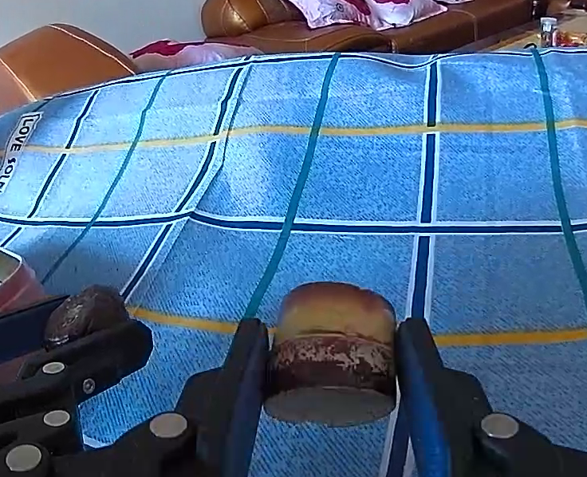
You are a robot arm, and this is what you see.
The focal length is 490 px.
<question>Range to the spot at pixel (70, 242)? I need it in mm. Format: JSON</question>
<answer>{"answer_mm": 320}</answer>
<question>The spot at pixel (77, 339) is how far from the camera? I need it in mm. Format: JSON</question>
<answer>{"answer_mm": 148}</answer>
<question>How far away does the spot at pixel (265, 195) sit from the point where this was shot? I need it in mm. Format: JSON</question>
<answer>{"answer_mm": 297}</answer>
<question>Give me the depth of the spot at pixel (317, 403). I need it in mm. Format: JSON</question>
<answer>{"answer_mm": 107}</answer>
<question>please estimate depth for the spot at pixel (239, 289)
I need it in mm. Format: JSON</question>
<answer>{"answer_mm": 245}</answer>
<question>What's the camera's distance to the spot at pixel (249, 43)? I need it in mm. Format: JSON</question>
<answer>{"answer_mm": 2039}</answer>
